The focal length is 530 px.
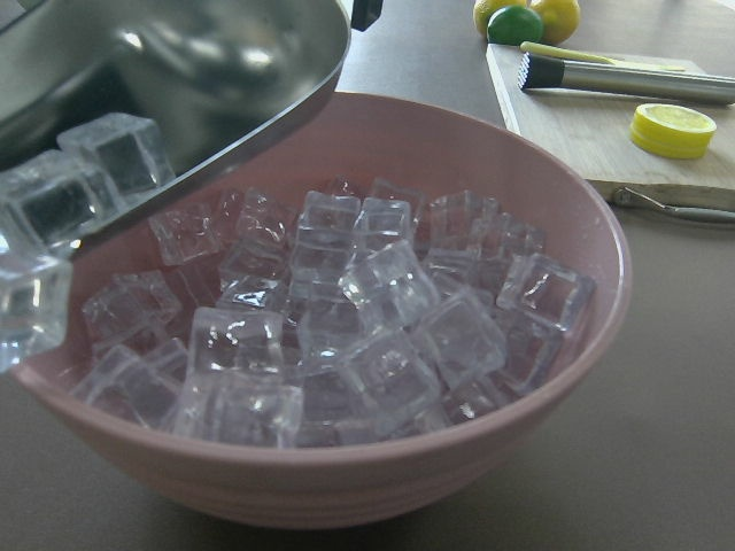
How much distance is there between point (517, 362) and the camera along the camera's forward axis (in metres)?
0.180

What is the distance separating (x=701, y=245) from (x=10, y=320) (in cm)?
37.6

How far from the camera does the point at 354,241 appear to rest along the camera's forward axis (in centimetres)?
21.3

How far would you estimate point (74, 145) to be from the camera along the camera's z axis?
0.145 metres

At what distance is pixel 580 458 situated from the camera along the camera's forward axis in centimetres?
21.9

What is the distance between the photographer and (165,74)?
0.203 m

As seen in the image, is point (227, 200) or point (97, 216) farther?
point (227, 200)

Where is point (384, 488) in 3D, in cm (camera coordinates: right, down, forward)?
(0.4, 4.7, 12.0)

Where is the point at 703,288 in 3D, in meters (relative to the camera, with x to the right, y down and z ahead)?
(0.196, 0.006, 0.312)

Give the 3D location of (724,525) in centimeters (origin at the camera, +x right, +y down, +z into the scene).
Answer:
(13.4, 9.3, 20.0)

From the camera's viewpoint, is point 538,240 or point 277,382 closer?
point 277,382

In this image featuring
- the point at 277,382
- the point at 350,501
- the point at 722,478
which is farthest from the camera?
the point at 722,478

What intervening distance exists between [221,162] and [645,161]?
1.175 feet

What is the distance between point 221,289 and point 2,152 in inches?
3.65

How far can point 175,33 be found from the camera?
0.204 m

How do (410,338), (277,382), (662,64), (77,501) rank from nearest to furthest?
1. (277,382)
2. (410,338)
3. (77,501)
4. (662,64)

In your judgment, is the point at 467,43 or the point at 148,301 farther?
the point at 467,43

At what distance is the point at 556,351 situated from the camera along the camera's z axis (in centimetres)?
17.8

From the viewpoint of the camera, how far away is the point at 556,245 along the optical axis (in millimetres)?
210

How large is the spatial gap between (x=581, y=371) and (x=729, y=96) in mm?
504

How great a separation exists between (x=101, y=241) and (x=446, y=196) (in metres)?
0.151

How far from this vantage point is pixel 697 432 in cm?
23.2

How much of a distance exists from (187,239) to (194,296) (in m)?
0.027
